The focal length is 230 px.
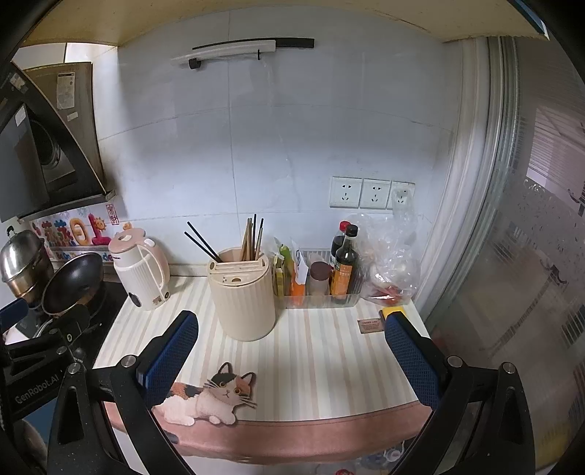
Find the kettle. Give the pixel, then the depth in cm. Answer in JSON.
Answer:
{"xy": [141, 272], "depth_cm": 54.2}

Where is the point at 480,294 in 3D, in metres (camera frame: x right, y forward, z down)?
(0.548, 0.474, 0.137)

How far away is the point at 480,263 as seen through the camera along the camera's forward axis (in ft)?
1.567

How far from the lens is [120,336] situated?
49.6cm

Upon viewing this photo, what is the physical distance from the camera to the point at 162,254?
0.556 meters

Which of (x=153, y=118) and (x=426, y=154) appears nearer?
(x=153, y=118)

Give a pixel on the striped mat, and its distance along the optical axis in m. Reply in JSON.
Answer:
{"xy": [322, 365], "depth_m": 0.492}

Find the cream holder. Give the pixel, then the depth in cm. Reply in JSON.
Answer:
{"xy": [243, 296], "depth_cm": 45.3}

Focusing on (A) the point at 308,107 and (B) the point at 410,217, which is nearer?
(A) the point at 308,107

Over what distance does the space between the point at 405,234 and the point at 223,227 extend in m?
0.559

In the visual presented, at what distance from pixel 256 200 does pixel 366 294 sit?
42.3cm

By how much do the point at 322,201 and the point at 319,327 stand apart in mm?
352

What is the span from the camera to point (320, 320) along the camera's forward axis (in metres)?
0.610

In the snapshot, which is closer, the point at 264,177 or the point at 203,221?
the point at 264,177

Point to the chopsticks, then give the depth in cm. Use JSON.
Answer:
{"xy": [252, 238], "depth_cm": 52.1}

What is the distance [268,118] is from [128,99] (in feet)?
1.362

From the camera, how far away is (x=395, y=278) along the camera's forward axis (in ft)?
1.867

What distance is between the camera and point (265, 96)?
0.447 metres

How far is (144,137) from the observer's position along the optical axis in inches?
18.44

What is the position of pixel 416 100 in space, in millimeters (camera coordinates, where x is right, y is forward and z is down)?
(337, 442, -401)

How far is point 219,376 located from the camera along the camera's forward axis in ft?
1.496
